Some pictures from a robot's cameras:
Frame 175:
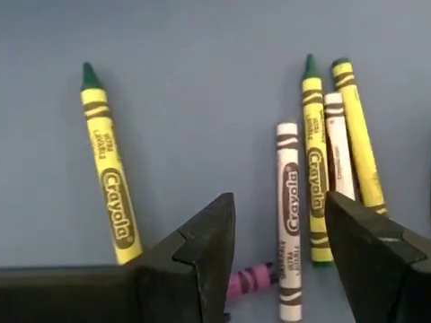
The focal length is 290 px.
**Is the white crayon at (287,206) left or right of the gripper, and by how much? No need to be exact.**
4 mm to the right

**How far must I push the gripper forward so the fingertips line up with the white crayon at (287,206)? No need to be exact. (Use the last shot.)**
Approximately 8 mm

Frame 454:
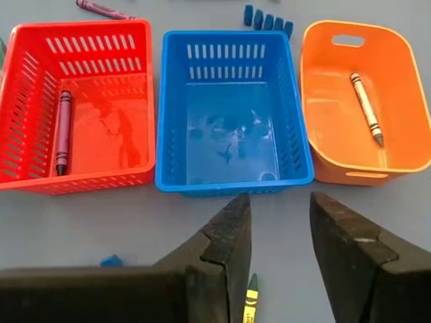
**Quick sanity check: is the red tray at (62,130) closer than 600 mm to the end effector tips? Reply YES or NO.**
YES

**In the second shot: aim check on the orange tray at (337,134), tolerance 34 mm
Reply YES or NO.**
NO

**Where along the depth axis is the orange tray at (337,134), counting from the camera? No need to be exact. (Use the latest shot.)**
Approximately 293 mm

